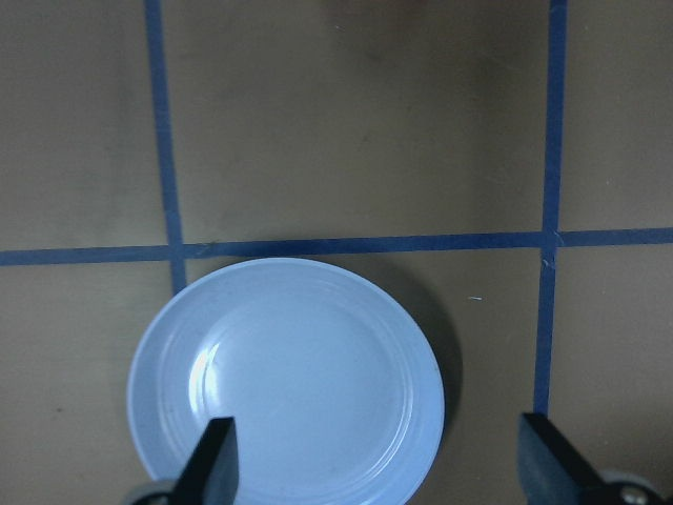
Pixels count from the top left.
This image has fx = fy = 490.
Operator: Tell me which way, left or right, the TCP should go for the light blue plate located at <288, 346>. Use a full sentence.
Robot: From the hand's current position, the light blue plate located at <288, 346> is to the left.
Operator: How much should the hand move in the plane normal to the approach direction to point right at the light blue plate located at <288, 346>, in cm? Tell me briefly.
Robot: Move the gripper 4.5 cm left and 2.2 cm down.
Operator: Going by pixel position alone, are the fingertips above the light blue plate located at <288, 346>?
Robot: No.
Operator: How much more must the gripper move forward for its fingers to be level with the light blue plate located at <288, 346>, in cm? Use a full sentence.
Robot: To be level with the light blue plate located at <288, 346>, the gripper must still advance 16.0 cm.
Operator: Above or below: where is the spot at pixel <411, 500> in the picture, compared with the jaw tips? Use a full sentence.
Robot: In the picture, the spot at pixel <411, 500> is below the jaw tips.
